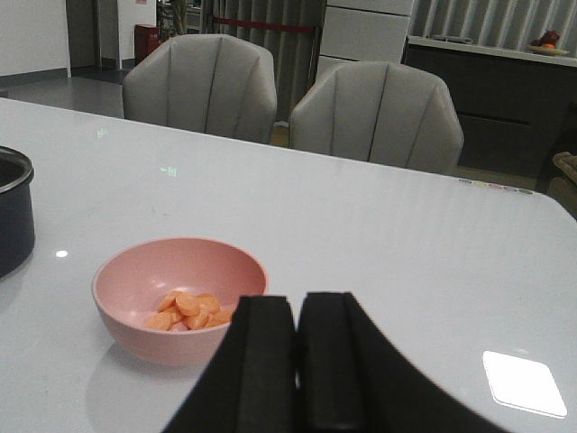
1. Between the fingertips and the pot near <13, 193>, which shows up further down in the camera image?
The fingertips.
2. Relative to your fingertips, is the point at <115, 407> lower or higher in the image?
Lower.
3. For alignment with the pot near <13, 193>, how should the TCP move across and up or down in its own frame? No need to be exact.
Left by 0.24 m and down by 0.06 m.
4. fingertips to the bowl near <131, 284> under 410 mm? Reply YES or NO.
YES.
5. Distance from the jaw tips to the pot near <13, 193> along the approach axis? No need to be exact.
0.27 m.
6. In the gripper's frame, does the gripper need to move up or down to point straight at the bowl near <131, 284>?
Down.
